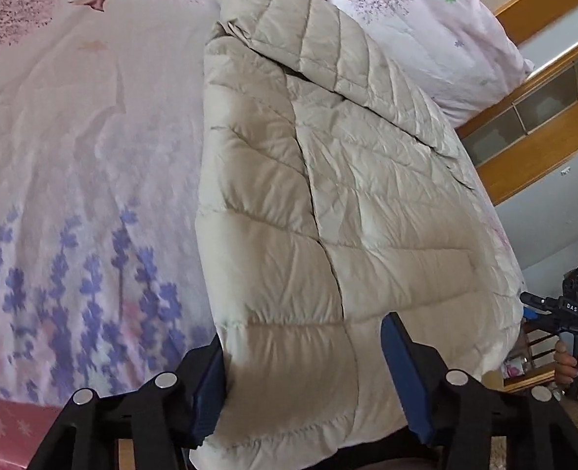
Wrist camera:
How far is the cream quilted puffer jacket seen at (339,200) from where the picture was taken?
6.4 in
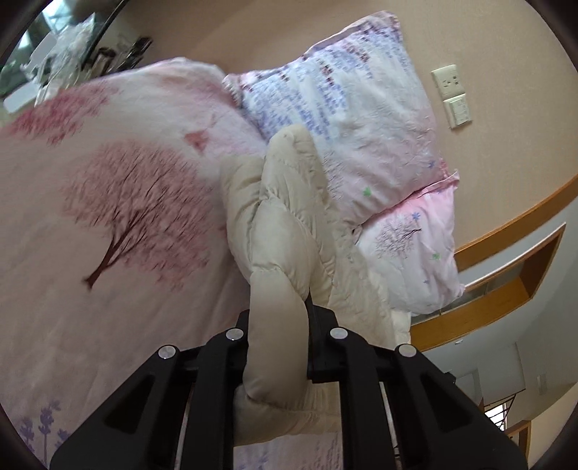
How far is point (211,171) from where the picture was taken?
8.3 in
